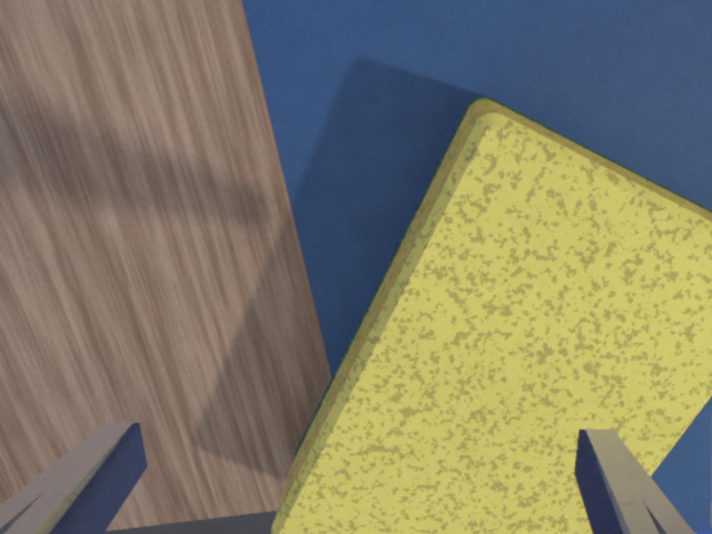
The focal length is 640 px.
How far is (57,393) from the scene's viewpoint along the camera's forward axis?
17.7cm

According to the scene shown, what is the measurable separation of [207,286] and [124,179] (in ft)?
0.101

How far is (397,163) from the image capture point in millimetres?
145

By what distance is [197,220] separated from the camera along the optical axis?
0.510ft

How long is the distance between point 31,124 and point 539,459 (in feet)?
0.438

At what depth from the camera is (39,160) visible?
15.4 cm

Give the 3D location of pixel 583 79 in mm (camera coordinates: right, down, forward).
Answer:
(49, -41, 134)

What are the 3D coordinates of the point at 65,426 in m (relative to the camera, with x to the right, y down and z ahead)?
(-0.077, 0.042, 0.181)

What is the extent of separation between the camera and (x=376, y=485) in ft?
0.459

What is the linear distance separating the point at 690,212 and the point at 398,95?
0.214 ft

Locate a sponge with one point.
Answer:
[520, 358]

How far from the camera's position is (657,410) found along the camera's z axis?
126 millimetres

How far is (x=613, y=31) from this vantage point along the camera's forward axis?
13.0 cm

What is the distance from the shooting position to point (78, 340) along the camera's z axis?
17.1 cm

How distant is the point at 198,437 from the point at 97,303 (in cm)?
4.4
